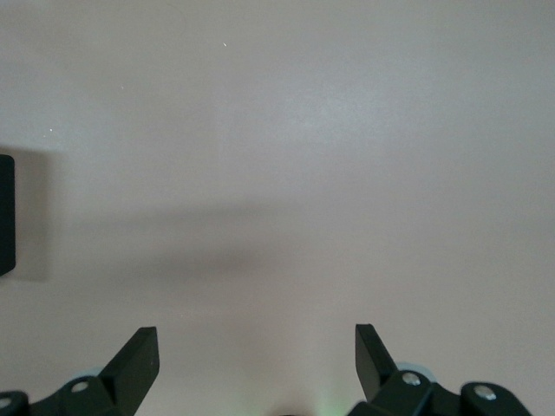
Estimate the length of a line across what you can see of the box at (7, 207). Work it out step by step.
Actual size ≈ 21.9 cm
Opposite edges: (7, 155), (7, 272)
Size in the image = 272 - 155 = 117 px
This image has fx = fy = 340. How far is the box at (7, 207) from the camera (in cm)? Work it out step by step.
Depth = focal length · actual size / size in the image = 340 · 21.9 / 117 = 63.6 cm
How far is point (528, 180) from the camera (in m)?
0.618
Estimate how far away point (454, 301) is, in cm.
65.8
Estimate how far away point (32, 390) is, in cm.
69.7
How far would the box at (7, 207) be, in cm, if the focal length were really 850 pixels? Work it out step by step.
Depth = focal length · actual size / size in the image = 850 · 21.9 / 117 = 159.1 cm
